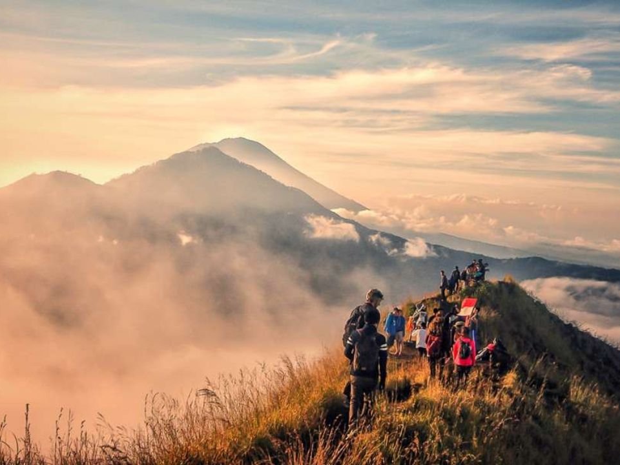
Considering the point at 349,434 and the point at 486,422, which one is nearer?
the point at 349,434

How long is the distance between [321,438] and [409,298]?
57.0ft

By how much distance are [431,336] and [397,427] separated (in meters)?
4.64

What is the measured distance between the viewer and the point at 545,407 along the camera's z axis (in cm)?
1152

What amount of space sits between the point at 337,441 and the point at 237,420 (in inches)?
58.4

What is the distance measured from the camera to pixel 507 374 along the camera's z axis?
519 inches

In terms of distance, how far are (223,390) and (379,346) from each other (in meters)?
2.43

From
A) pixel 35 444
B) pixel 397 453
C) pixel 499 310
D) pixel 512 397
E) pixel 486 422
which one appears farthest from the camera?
pixel 499 310

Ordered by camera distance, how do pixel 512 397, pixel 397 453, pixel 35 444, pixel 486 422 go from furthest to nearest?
1. pixel 512 397
2. pixel 486 422
3. pixel 397 453
4. pixel 35 444

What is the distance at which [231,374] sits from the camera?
919 centimetres

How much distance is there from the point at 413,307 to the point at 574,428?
37.4 feet

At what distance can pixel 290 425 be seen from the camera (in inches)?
313

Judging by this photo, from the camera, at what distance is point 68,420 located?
625cm

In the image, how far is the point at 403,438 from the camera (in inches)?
307

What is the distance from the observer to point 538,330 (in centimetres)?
2278

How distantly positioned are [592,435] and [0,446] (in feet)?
34.8

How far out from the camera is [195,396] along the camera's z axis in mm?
7282

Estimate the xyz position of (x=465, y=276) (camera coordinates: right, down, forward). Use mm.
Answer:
(7179, 2056, 26564)

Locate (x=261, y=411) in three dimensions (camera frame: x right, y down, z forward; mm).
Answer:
(-720, 2640, 8463)

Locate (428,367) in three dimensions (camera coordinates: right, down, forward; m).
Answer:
(2.70, 3.07, 13.07)

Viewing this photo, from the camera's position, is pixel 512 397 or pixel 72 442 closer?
pixel 72 442

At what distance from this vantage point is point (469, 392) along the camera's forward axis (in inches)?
419

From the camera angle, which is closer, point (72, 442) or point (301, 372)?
point (72, 442)
